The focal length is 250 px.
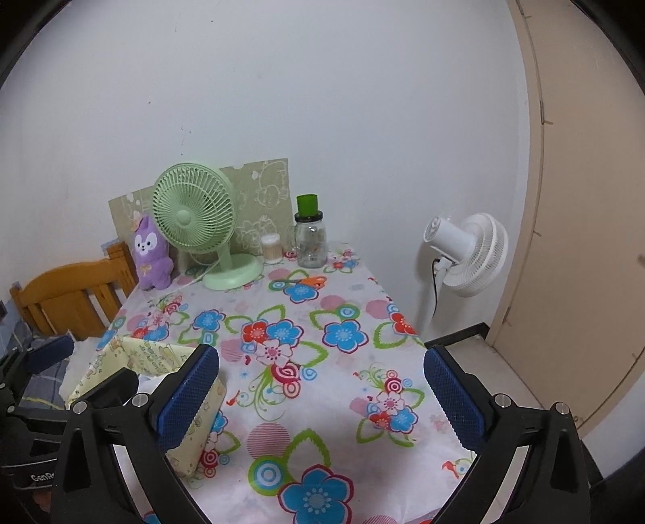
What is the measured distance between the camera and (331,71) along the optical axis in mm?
518

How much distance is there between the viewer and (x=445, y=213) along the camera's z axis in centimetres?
81.4

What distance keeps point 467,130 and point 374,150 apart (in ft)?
1.278

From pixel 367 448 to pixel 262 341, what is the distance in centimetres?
26.1

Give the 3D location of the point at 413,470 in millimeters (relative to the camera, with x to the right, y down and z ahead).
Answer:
(109, 229, 210)

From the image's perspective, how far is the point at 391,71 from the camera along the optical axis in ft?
1.758

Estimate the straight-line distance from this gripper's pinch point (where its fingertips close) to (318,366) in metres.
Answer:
0.267

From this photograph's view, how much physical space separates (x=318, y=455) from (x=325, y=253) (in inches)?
19.30

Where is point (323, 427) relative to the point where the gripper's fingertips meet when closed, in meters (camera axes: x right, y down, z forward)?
(0.003, 0.161, 0.152)

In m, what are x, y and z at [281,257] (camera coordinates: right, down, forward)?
(-0.109, -0.052, 0.705)

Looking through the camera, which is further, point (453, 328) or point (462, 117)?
point (453, 328)

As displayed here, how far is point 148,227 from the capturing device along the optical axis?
0.586 metres

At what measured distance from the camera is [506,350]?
105.2 centimetres

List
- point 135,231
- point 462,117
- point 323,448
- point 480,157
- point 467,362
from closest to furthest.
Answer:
point 323,448, point 135,231, point 462,117, point 480,157, point 467,362

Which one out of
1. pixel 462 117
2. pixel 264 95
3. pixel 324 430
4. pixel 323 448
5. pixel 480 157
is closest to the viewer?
pixel 323 448

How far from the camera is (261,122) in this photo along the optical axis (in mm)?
567

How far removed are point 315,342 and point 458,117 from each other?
0.853m

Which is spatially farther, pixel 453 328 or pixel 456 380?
pixel 453 328

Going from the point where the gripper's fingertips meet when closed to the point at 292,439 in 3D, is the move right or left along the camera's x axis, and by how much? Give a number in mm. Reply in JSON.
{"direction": "left", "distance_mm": 37}

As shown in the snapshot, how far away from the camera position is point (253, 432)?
27.6 cm

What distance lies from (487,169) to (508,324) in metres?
0.822

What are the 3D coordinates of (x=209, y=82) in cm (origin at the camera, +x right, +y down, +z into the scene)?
(-30.0, -52.3, 46.9)

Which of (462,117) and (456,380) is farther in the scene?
(462,117)

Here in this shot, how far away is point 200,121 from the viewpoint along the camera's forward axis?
52.4cm

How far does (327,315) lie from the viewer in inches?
19.03

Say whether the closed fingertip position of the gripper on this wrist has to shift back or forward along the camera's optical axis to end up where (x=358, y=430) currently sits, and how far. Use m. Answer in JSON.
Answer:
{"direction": "forward", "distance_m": 0.142}

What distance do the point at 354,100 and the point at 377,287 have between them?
528 millimetres
